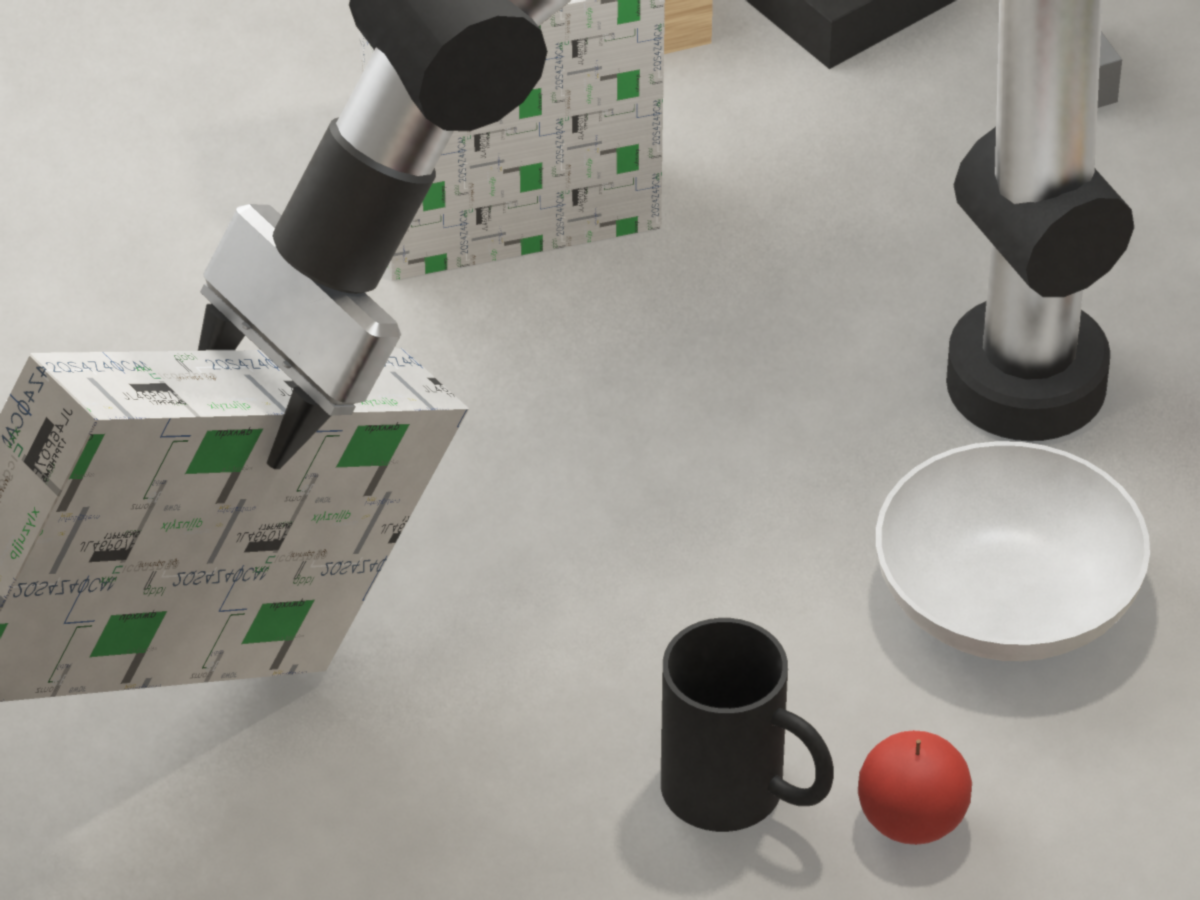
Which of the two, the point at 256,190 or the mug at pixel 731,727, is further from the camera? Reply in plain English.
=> The point at 256,190, I'd say.
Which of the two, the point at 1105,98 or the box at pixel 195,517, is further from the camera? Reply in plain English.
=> The point at 1105,98, I'd say.
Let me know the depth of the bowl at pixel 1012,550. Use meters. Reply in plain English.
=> 2.68 m, roughly.
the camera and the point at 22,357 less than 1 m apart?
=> no
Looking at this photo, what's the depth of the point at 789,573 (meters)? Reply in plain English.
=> It's about 2.68 m away.
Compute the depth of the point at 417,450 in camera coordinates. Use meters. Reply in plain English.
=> 2.54 m, roughly.
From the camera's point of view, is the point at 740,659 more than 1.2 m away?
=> yes
